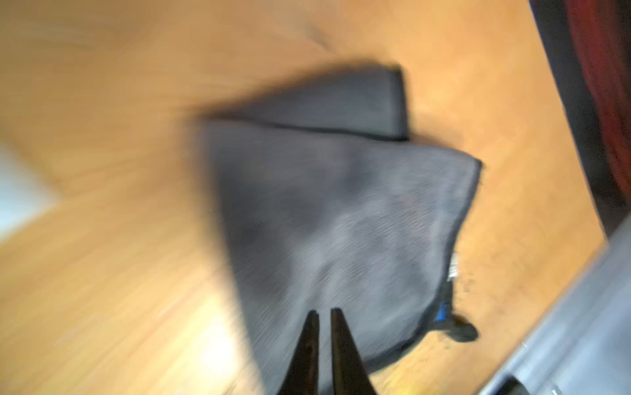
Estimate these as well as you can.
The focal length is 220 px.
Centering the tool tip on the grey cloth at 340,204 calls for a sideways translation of 0.014 m right.
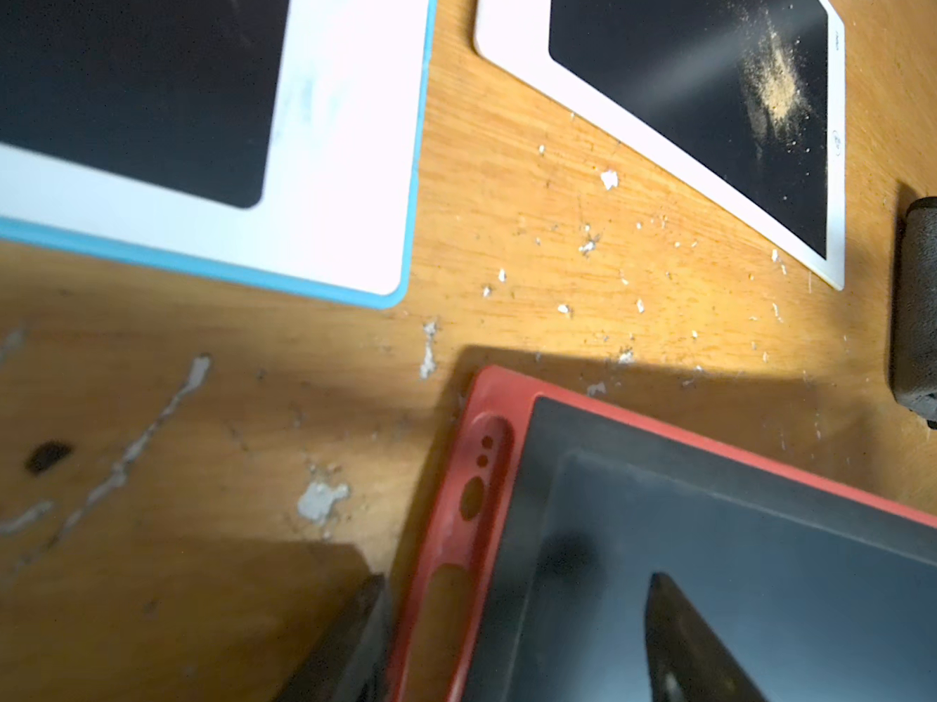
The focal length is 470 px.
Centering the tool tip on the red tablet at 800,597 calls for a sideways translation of 0.081 m right.
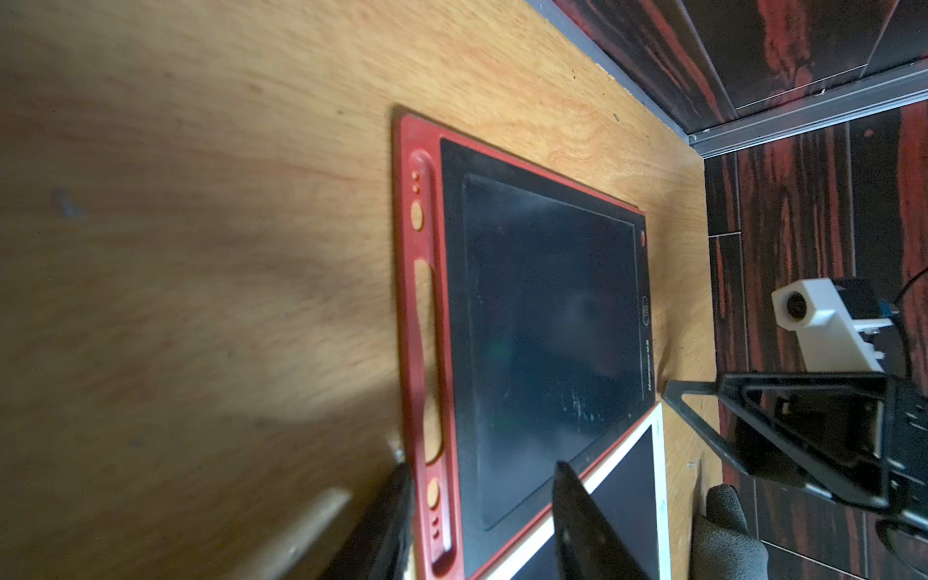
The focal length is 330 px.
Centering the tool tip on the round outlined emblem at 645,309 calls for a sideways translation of 0.132 m right.
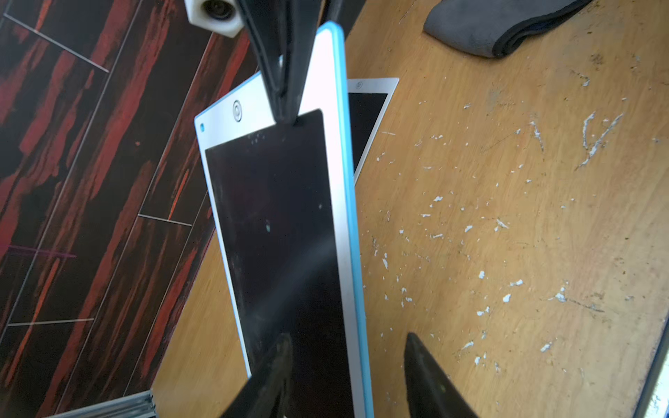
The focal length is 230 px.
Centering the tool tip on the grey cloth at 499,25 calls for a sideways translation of 0.187 m right.
